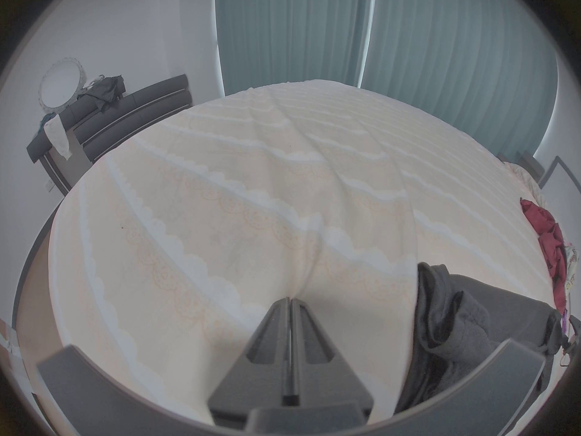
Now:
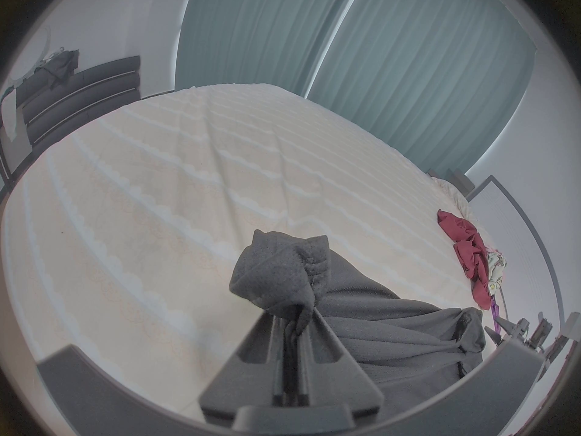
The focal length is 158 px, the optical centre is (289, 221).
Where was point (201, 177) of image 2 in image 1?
[296, 159]
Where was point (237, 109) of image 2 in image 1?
[304, 100]
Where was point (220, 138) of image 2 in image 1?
[301, 124]
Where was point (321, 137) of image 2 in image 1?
[396, 120]
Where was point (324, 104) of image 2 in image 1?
[380, 92]
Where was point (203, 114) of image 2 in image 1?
[272, 106]
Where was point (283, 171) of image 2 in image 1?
[381, 152]
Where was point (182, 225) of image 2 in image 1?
[288, 211]
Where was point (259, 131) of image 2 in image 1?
[336, 117]
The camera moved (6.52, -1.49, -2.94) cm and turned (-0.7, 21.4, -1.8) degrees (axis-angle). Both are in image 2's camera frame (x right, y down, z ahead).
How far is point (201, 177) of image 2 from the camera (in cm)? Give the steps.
Match in image 1: (296, 159)
Lens distortion: too large to triangulate
Estimated depth ~ 19.4 cm
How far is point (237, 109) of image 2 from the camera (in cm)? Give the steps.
Match in image 1: (304, 100)
Lens distortion: too large to triangulate
Estimated depth ~ 39.5 cm
